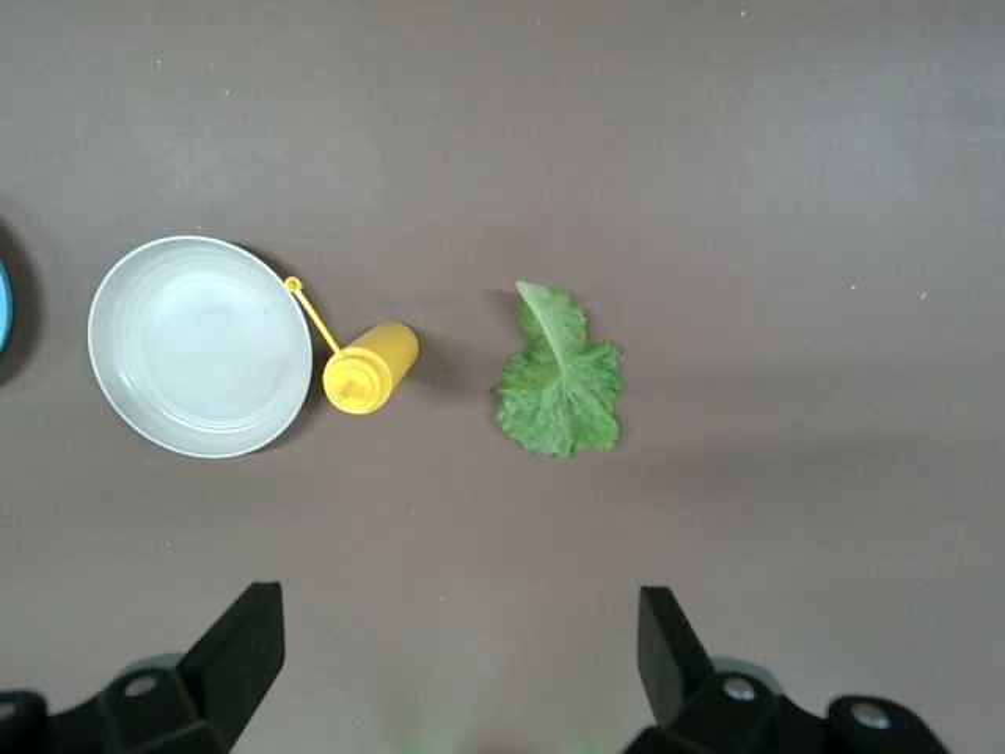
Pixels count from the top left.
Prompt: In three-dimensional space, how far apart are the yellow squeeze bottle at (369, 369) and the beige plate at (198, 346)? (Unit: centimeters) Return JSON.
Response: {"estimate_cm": 23.7}

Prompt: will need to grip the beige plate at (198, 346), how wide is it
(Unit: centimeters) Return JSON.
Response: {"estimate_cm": 20.0}

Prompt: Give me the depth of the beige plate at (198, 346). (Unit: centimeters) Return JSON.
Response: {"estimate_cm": 55.0}

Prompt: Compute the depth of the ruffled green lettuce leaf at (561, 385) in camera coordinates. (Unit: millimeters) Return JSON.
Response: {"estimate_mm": 538}

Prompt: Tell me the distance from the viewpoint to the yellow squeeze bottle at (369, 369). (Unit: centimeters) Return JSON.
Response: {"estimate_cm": 40.8}

